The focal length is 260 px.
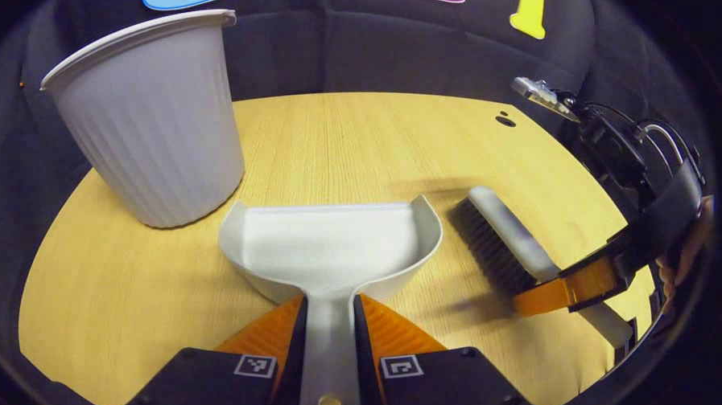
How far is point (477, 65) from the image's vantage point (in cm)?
54.7

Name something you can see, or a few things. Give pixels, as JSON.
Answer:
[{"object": "dustpan handle", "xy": [327, 349]}]

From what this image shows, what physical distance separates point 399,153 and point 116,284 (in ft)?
1.413

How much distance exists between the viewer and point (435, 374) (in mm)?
65

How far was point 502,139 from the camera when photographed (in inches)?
17.95

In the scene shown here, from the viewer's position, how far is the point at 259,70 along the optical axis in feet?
1.664

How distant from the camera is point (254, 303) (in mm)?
188

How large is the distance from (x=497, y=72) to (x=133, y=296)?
89.5 centimetres

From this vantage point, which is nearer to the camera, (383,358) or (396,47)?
(383,358)

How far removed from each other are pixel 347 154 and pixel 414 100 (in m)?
0.326

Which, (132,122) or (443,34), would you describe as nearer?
(132,122)

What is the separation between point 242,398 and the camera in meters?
0.047

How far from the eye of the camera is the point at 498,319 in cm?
18.8

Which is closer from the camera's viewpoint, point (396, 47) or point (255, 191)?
point (255, 191)

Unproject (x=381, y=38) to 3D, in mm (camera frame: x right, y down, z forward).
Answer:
(61, -432, 486)

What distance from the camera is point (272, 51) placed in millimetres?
473

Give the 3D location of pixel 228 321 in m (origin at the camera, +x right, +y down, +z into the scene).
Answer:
(-0.107, 0.114, 0.172)

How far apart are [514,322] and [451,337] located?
0.069m
